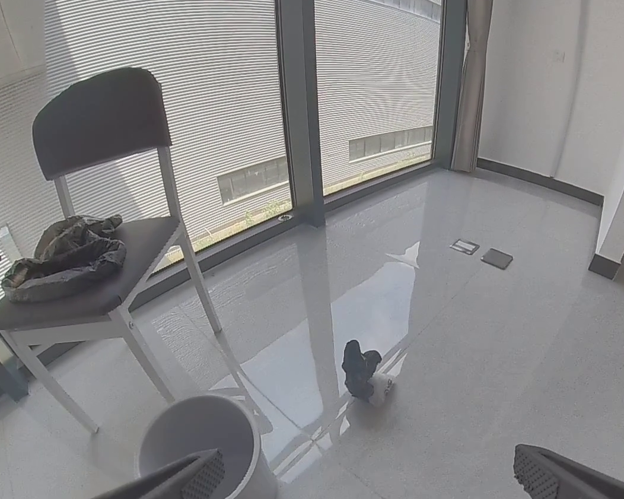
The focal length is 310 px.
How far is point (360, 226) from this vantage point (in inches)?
62.53

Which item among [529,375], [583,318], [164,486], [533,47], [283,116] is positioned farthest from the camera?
[533,47]

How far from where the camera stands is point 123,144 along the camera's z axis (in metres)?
0.684

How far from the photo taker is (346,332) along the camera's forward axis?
952 millimetres

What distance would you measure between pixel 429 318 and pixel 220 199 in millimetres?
1028

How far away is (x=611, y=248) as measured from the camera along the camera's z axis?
99.7cm

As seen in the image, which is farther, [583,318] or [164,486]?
[583,318]

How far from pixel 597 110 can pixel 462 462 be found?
257.8 cm

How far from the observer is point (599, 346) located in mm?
725

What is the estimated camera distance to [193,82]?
1.153 m

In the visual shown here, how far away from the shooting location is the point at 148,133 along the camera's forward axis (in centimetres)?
68.5

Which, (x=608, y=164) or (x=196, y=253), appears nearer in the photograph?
(x=196, y=253)

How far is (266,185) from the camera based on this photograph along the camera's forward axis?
60.74 inches

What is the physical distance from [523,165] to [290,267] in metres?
2.201

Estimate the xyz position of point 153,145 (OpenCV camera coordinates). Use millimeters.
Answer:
(-378, -252, 700)

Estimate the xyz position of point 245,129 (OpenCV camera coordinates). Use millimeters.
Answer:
(-307, -542, 1372)

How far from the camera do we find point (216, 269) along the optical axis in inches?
53.43

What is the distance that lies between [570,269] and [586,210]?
1.072 metres

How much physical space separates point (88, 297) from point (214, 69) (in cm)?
107.6

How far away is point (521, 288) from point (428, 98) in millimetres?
1777

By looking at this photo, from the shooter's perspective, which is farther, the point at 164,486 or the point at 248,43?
the point at 248,43

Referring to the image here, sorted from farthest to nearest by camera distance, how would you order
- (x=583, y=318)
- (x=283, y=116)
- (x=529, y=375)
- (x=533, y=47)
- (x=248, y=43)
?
1. (x=533, y=47)
2. (x=283, y=116)
3. (x=248, y=43)
4. (x=583, y=318)
5. (x=529, y=375)

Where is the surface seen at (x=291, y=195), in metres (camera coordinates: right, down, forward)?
(-0.111, -0.288, 1.659)
